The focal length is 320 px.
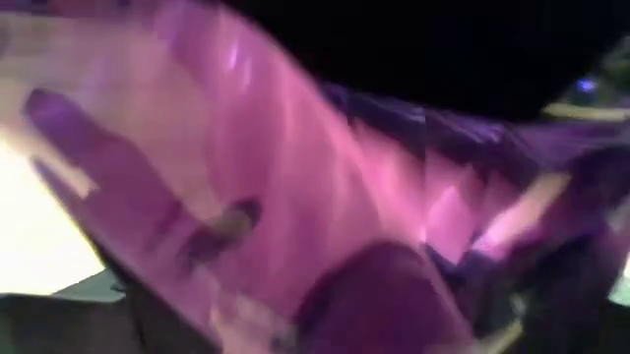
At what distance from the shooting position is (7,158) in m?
0.183

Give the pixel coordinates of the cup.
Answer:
(294, 177)

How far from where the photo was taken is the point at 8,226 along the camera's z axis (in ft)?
0.477

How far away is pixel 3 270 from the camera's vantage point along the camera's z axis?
0.128 meters
